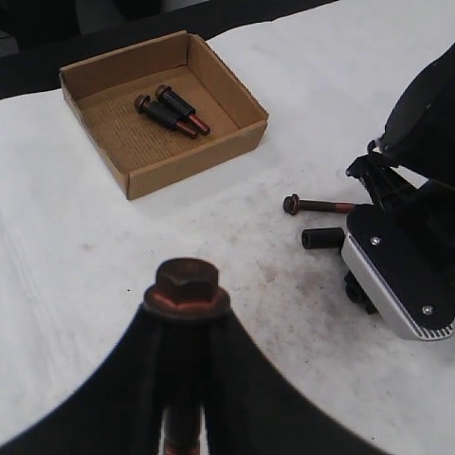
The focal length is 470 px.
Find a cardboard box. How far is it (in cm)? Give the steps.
Position in the image: (103, 109)
Edge pixels: (91, 136), (234, 76)
Span in pixels = √((234 − 91)² + (136 − 76)²) = 155 px
Real span ≈ 16.2 cm
Depth = focal length × real span / span in pixels = 470 × 16.2 / 155 = 49.1 cm
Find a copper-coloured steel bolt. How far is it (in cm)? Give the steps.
Position in the image: (167, 95)
Edge pixels: (157, 87), (209, 132)
Span in pixels = √((209 − 157)² + (132 − 87)²) = 69 px
Real span ≈ 7.3 cm
Depth = focal length × real span / span in pixels = 470 × 7.3 / 69 = 49.7 cm
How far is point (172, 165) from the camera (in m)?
0.423
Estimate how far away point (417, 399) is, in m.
0.357
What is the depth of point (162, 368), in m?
0.104
